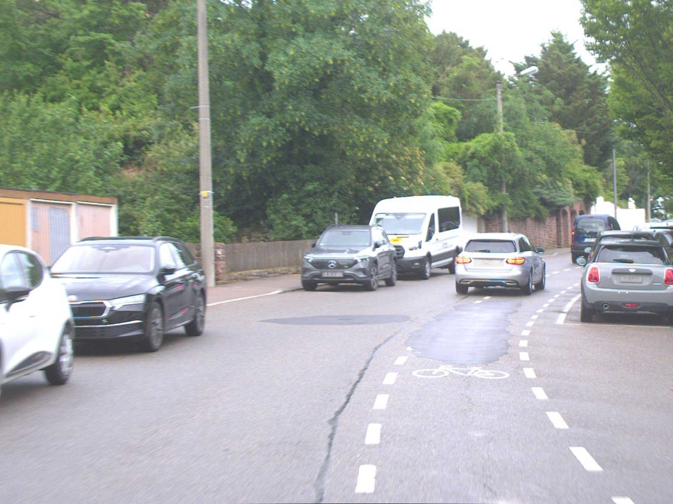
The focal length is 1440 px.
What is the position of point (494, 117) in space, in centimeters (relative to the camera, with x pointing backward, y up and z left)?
(-7588, 707, -831)

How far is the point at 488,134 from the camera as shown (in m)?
76.6

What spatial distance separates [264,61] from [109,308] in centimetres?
2941

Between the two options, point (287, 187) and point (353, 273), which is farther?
point (287, 187)

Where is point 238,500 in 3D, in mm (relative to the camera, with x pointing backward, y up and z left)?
(-8676, -1487, 590)

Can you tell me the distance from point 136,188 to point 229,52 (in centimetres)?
690

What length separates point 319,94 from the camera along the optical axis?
4784 cm

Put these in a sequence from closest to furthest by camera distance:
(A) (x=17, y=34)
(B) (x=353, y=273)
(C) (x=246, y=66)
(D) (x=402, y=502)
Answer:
(D) (x=402, y=502) → (B) (x=353, y=273) → (C) (x=246, y=66) → (A) (x=17, y=34)

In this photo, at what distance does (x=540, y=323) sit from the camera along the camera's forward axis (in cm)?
2660

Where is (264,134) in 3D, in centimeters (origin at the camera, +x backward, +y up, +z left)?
(-4657, 377, 233)

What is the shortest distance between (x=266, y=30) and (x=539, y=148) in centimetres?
2810

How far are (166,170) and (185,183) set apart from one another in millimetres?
1495

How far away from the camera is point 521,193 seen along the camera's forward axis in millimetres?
75554

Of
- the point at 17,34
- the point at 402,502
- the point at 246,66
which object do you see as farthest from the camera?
the point at 17,34

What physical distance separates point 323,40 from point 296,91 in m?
2.43

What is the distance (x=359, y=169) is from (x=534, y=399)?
36555 millimetres

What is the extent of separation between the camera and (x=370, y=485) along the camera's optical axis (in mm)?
9290

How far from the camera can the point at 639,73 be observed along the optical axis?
29.0m

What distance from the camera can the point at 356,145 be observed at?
4666cm

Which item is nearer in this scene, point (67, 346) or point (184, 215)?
point (67, 346)

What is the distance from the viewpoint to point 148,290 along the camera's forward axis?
18871mm

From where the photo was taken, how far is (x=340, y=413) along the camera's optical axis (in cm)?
1287

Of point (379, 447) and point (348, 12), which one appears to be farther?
point (348, 12)
